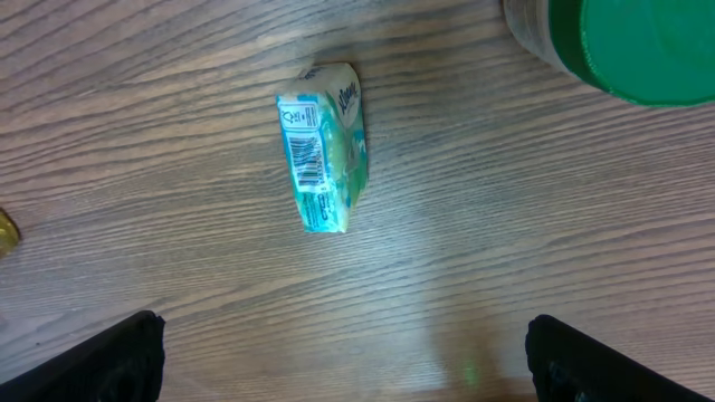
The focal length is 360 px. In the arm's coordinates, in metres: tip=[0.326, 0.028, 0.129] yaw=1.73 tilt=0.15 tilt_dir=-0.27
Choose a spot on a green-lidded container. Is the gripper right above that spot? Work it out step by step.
Green-lidded container: pixel (626, 45)
Spot straight below the gripper: (370, 134)
Offset right in the image ≈ 0.073 m
Offset up in the image ≈ 0.062 m
Image right, in the arm's axes = (cos(yaw), sin(yaw)) = (cos(1.73), sin(1.73)) = (-0.159, 0.987)
Image up, in the arm's axes = (-sin(yaw), cos(yaw)) = (-0.987, -0.159)
Move = offset right × image right + offset up × image up = 0.073 × (-0.159, 0.987) + 0.062 × (-0.987, -0.159) = (-0.073, 0.062) m
Target = tip + move = (0.326, 0.028) + (-0.073, 0.062) = (0.253, 0.090) m
Length of the move = √((-0.073)² + 0.062²) = 0.096 m
Lined up (within 0.02 m)? 0.096 ≥ 0.02, so no
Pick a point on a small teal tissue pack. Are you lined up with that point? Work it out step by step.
Small teal tissue pack: pixel (324, 150)
Spot straight below the gripper: (370, 134)
Offset right in the image ≈ -0.018 m
Offset up in the image ≈ 0.013 m, ignoring height (the point only appears below the landing spot because of the viewpoint)
Image right, in the arm's axes = (cos(yaw), sin(yaw)) = (cos(1.73), sin(1.73)) = (-0.159, 0.987)
Image up, in the arm's axes = (-sin(yaw), cos(yaw)) = (-0.987, -0.159)
Move = offset right × image right + offset up × image up = -0.018 × (-0.159, 0.987) + 0.013 × (-0.987, -0.159) = (-0.010, -0.020) m
Target = tip + move = (0.326, 0.028) + (-0.010, -0.020) = (0.316, 0.008) m
Length of the move = √((-0.010)² + (-0.020)²) = 0.022 m
Lined up (within 0.02 m)? 0.022 ≥ 0.02, so no
